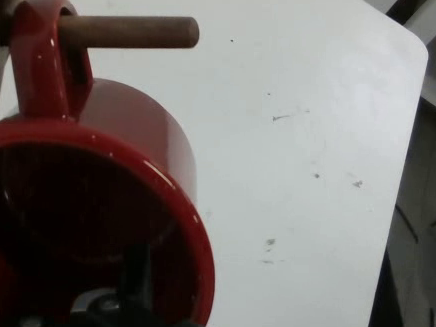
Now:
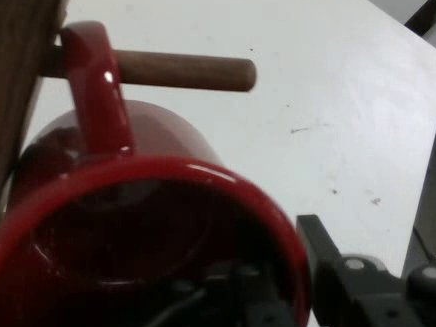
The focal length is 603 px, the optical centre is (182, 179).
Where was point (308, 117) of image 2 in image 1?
[289, 105]
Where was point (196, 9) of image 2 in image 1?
[176, 2]
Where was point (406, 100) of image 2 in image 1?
[386, 85]
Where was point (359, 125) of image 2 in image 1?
[340, 111]
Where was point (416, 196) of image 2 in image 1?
[397, 178]
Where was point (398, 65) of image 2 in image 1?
[377, 51]
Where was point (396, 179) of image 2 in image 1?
[377, 162]
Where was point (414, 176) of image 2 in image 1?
[395, 159]
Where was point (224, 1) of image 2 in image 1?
out of view
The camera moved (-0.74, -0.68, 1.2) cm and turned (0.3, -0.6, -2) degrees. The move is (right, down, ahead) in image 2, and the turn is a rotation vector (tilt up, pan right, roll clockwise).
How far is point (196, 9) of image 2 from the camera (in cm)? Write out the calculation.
Match in image 1: (176, 2)
Lens distortion: small
Corrected for the turn = (176, 2) rotated by (-0.3, 0.6, 2) degrees = (188, 5)
Shift in x = 188 − 196 = -8 px, too small to triangulate
Depth by eye ≈ 61.0 cm
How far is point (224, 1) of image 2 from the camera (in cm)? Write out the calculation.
Match in image 1: out of view, so can't triangulate
Depth by eye ≈ 63.4 cm
